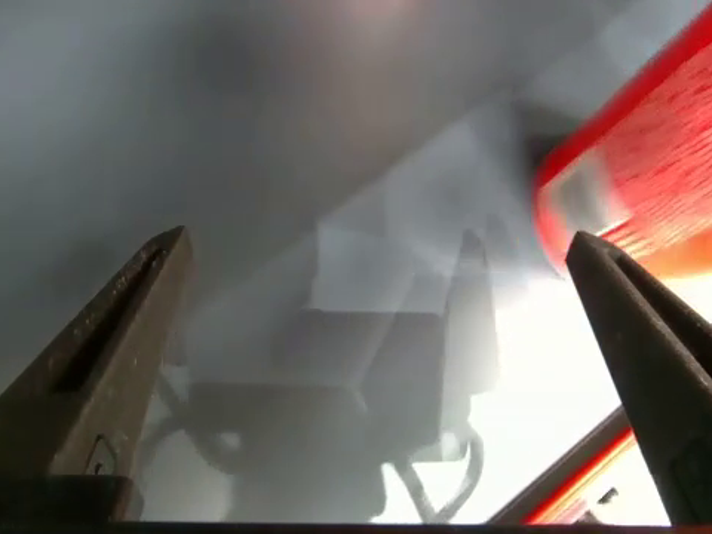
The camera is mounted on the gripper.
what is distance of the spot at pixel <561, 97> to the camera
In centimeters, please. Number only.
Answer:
19.6
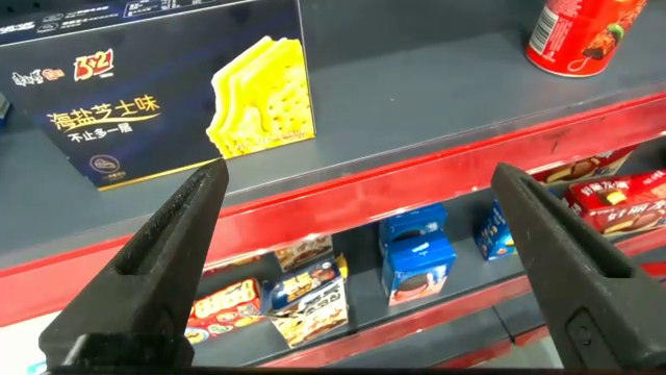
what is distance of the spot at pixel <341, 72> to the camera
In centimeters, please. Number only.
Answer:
30.7
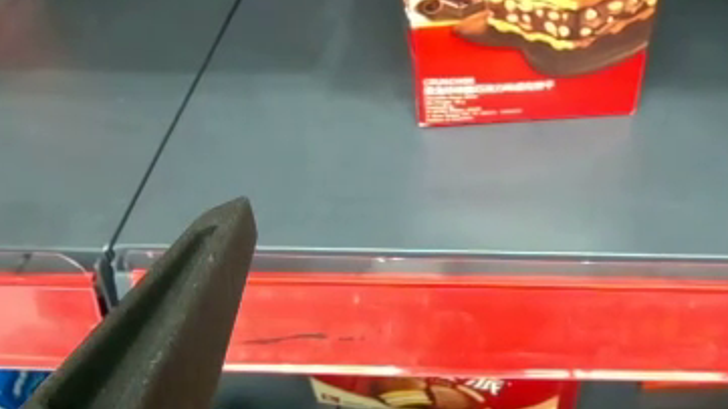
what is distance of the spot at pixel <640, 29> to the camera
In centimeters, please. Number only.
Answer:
25.9
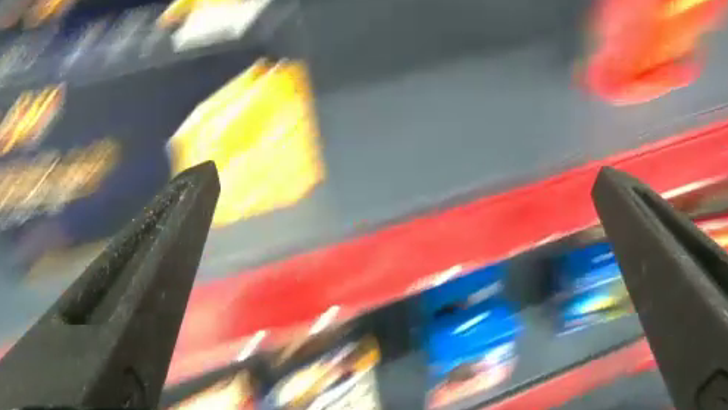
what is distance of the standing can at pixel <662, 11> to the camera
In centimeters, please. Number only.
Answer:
27.8
